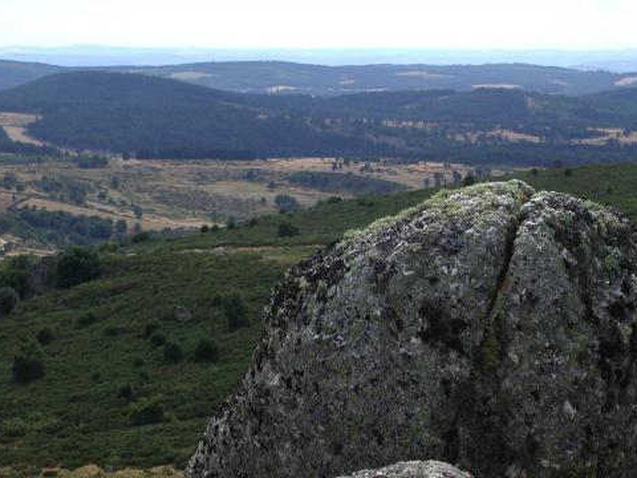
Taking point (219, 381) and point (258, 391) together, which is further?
point (219, 381)

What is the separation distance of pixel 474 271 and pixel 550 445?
128 inches

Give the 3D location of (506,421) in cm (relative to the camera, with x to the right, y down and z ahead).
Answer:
(318, 309, 1506)

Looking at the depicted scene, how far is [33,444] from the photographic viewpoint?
181ft

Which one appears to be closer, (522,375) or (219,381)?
(522,375)

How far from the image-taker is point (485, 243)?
16078 millimetres

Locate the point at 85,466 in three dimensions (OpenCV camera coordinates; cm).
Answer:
(-1256, 1229, 4866)

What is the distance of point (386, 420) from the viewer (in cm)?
1566

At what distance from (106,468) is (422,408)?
117 ft

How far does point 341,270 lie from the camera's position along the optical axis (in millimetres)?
17041

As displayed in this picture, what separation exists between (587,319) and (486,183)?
3920mm

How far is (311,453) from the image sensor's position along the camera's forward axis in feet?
53.2

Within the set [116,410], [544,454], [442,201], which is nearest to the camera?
[544,454]

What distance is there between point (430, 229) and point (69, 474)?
119 ft

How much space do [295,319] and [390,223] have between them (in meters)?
2.63

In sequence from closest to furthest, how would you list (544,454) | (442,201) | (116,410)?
(544,454) → (442,201) → (116,410)

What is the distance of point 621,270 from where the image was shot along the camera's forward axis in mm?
16271

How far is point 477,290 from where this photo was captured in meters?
15.8

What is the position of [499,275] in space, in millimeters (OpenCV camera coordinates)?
(3231, 651, 15868)

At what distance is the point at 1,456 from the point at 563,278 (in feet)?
147

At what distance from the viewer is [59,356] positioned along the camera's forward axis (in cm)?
7615

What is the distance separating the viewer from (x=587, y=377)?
15.0 metres
